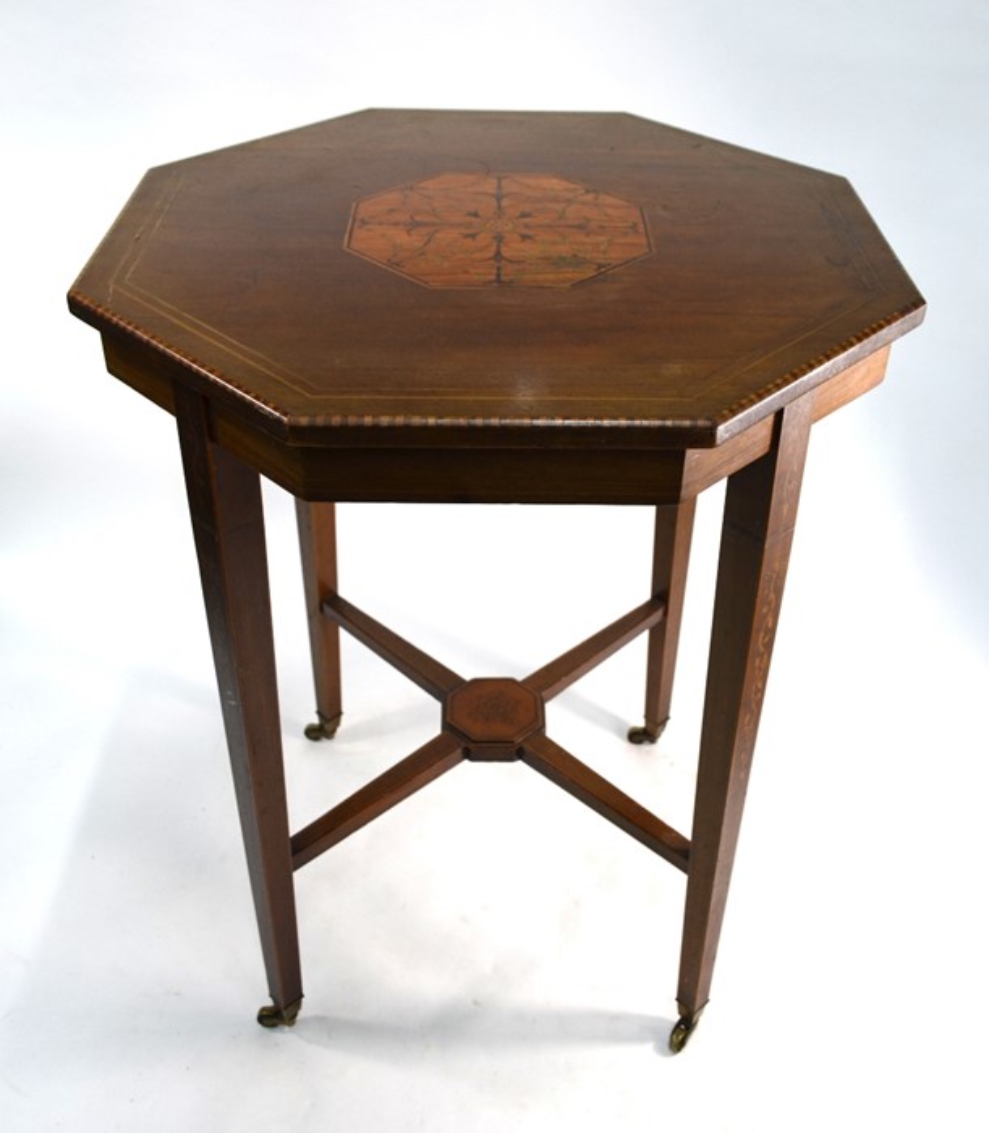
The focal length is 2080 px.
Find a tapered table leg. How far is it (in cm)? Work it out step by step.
Pixel: (738, 690)
Edges: (675, 1049), (787, 408)
Size in the image = sqrt((787 - 675)^2 + (1049 - 408)^2) = 651 px
Physical size ≈ 52.9 cm
Distance from the camera = focal length * physical size / size in the image = 2080 * 52.9 / 651 = 169.0 cm
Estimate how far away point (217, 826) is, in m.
2.185
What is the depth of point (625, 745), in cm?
233.3
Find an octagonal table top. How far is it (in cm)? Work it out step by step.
Pixel: (497, 279)
Edges: (83, 272), (912, 285)
Size in the image = sqrt((912 - 83)^2 + (285 - 272)^2) = 829 px
Physical size ≈ 66.5 cm
Distance from the camera = focal length * physical size / size in the image = 2080 * 66.5 / 829 = 166.9 cm
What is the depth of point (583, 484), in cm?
151.9
